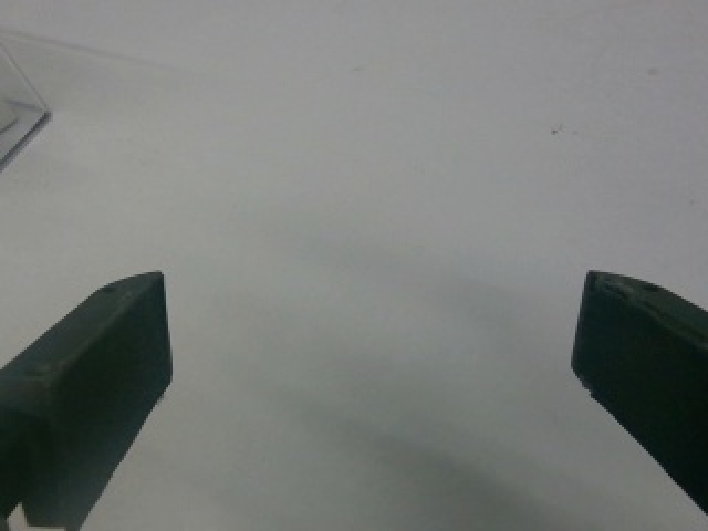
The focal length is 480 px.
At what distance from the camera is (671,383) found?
0.229 ft

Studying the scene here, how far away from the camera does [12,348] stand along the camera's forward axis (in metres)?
0.156

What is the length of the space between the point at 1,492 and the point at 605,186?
18.5 centimetres

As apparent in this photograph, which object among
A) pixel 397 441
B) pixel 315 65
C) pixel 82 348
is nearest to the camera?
pixel 82 348

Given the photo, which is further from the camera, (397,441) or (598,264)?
(598,264)

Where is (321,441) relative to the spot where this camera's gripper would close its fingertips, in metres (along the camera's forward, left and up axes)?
(0.023, 0.011, -0.043)

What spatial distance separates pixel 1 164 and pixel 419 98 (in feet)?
0.608

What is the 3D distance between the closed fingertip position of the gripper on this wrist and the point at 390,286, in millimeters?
48

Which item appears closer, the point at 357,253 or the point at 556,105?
the point at 357,253

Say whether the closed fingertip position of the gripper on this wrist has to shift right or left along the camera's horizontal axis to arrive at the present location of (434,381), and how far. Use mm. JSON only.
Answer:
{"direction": "right", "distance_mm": 21}

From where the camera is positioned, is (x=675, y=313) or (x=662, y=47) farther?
(x=662, y=47)

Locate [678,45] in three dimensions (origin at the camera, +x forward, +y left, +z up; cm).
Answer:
(21.0, -13.7, 9.3)

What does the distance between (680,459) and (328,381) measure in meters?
0.092

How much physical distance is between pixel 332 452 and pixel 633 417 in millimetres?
81

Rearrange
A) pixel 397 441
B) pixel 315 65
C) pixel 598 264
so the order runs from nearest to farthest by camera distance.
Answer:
pixel 397 441 < pixel 598 264 < pixel 315 65

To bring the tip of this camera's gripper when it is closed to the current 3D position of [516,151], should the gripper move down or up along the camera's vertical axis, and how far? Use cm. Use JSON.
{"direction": "up", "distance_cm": 5.0}

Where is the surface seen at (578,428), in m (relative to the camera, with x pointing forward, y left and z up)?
(0.134, -0.061, -0.044)

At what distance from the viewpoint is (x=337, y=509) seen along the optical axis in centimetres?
12.6

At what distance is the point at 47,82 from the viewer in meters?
0.231

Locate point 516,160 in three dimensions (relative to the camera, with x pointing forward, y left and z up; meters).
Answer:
(0.184, -0.061, 0.039)

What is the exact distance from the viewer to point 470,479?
0.129 meters

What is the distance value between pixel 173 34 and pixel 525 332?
22.5 cm

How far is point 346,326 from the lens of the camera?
0.153 metres

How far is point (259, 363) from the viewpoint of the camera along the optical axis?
0.149 meters

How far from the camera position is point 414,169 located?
185 millimetres

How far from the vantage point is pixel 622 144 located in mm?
184
